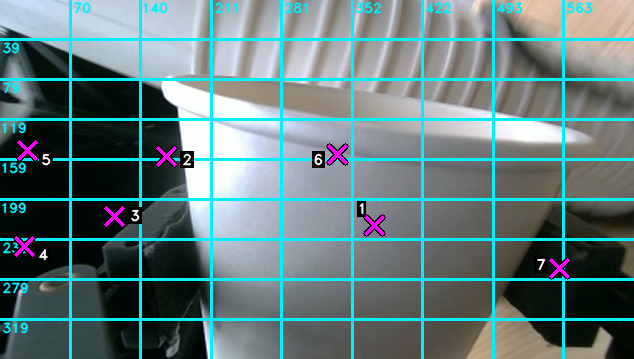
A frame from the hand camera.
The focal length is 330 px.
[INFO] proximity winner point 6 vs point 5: point 6
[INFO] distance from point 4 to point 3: 38 cm
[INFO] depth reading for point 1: 5 cm
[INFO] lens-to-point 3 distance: 157 cm
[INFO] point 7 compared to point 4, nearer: point 7
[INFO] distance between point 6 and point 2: 174 cm
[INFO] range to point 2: 161 cm
